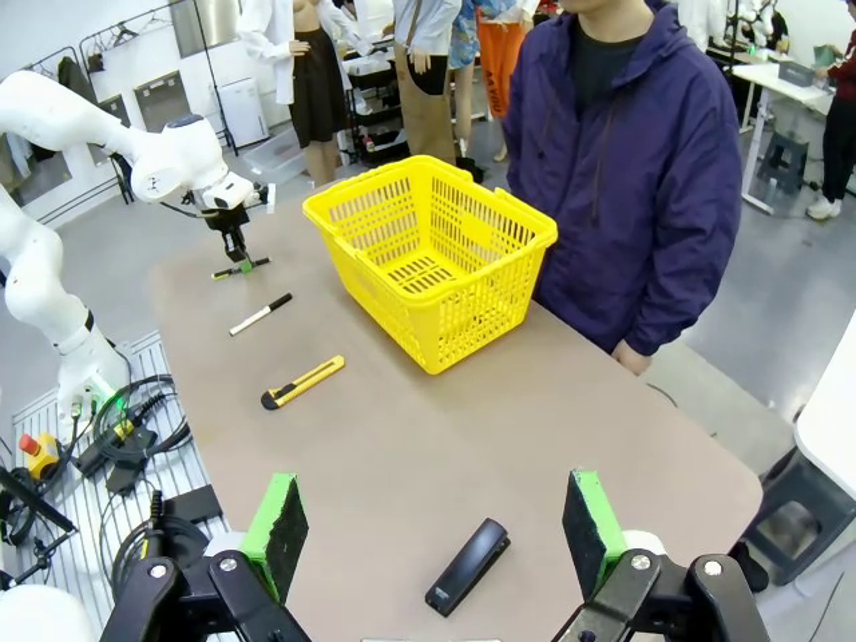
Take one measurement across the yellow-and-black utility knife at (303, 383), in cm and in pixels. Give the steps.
Physical span ~ 14.4 cm
Endpoints: (262, 405), (344, 363)
Span in the image = sqrt((344 - 262)**2 + (405 - 363)**2) = 92 px
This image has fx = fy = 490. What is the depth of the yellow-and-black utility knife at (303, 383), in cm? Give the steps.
Distance = focal length * physical span / span in the image = 490 * 14.4 / 92 = 76.7 cm
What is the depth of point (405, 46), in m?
1.928
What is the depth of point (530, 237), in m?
0.700
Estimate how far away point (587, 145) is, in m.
0.657
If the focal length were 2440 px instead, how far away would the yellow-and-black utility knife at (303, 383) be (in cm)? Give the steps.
Distance = focal length * physical span / span in the image = 2440 * 14.4 / 92 = 381.9 cm
